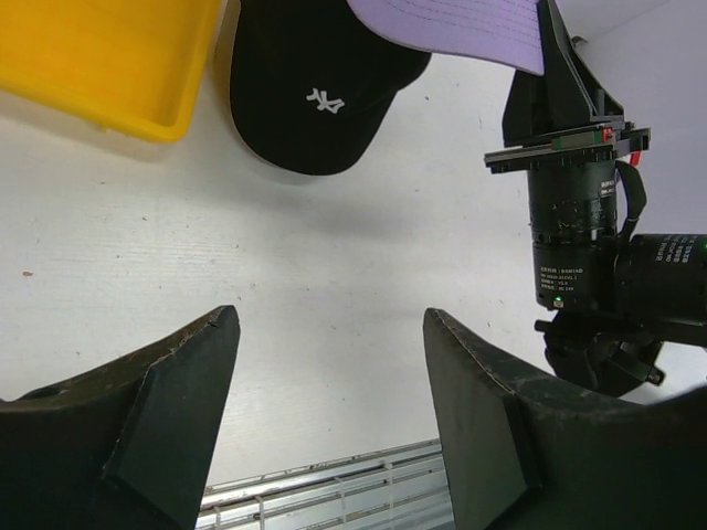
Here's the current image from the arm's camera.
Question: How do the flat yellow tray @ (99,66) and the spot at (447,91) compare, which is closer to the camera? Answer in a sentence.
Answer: That would be the flat yellow tray @ (99,66).

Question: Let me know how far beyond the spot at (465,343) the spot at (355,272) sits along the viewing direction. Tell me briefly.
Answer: 43.5 centimetres farther.

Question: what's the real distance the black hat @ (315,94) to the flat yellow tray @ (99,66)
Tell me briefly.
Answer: Around 21.2 centimetres.

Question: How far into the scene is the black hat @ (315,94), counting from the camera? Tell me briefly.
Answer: 37.8 centimetres or so.

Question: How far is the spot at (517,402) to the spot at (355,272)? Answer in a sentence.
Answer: That's roughly 47.2 centimetres.

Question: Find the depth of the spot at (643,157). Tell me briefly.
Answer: About 77.7 centimetres.

